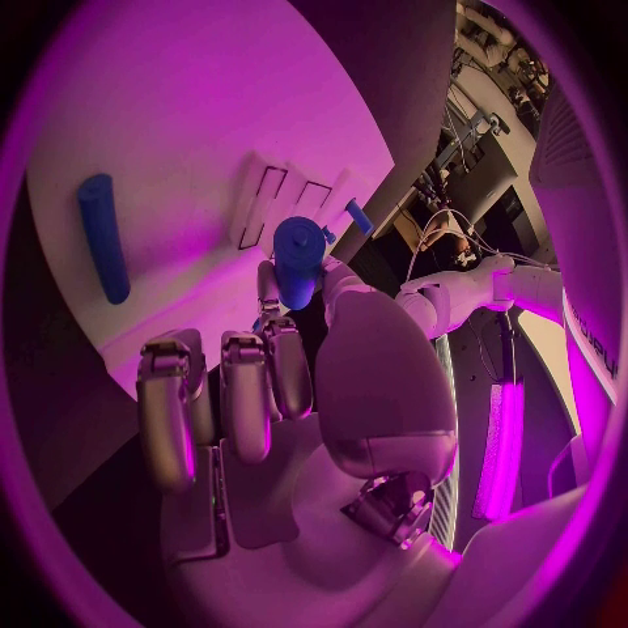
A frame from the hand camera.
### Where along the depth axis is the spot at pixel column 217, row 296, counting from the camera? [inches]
6.3

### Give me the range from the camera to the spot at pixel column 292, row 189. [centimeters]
10.6

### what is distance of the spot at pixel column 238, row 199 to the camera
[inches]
3.9

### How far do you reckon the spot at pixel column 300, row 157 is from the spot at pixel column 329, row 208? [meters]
0.081

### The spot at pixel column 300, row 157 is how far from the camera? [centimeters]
10.8

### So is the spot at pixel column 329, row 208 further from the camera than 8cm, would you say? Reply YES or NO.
YES

